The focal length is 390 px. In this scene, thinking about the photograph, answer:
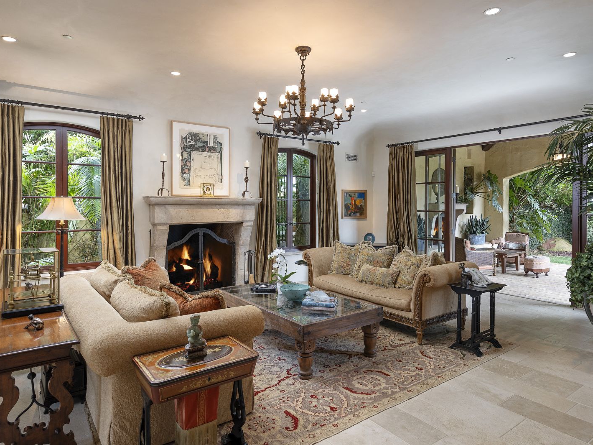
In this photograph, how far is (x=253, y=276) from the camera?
6.28 m

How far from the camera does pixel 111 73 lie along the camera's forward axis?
172 inches

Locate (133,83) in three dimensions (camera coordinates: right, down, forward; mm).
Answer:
(-1962, -1679, 4707)

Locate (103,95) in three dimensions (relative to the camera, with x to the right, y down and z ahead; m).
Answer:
(-2.47, -1.62, 5.02)

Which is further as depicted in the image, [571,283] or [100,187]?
[100,187]

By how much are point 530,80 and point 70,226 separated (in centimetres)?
600

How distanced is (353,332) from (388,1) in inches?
123

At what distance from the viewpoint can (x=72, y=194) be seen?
5.02 meters

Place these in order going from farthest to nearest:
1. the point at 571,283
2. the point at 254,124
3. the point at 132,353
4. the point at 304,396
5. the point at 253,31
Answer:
1. the point at 254,124
2. the point at 571,283
3. the point at 253,31
4. the point at 304,396
5. the point at 132,353

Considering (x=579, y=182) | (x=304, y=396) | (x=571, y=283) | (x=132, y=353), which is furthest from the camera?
(x=579, y=182)

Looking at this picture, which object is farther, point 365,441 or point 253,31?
point 253,31

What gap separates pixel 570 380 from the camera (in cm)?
301

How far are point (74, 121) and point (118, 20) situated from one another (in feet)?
7.45

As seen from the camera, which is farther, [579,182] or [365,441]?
[579,182]

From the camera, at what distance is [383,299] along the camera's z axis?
13.4 feet

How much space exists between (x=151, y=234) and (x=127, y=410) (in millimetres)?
3624

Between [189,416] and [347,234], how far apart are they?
6.06 m

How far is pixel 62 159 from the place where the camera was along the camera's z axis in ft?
16.2

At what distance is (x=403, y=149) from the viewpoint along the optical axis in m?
7.26

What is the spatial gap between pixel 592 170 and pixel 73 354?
4.98 m

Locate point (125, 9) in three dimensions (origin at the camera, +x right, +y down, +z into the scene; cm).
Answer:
(-129, -161, 295)

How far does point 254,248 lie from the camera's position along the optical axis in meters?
6.40

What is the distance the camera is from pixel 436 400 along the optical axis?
2.72 m
